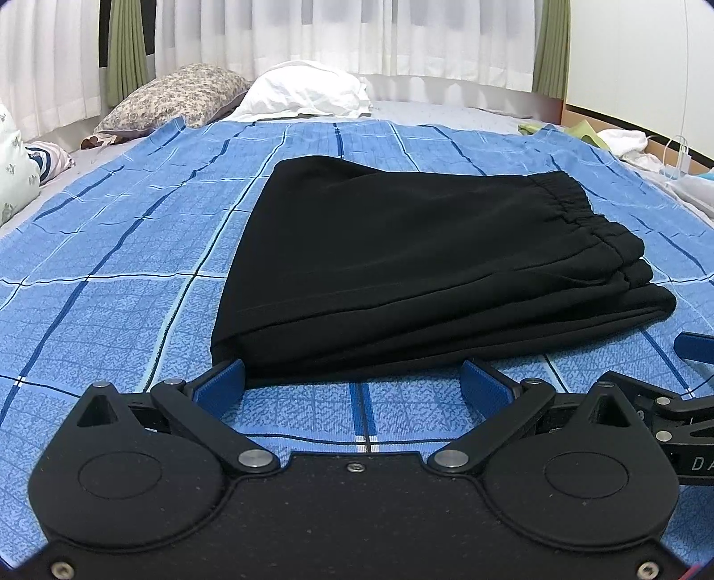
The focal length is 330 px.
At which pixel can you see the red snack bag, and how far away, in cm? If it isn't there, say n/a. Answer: n/a
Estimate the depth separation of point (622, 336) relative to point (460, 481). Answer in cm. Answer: 11.1 cm
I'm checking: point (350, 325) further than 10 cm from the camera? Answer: yep
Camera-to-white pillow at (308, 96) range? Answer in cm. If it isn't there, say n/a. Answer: 89.3 cm
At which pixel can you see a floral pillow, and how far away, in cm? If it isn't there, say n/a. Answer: (179, 98), 83.6 cm
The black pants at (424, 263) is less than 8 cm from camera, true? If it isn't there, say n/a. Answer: nope
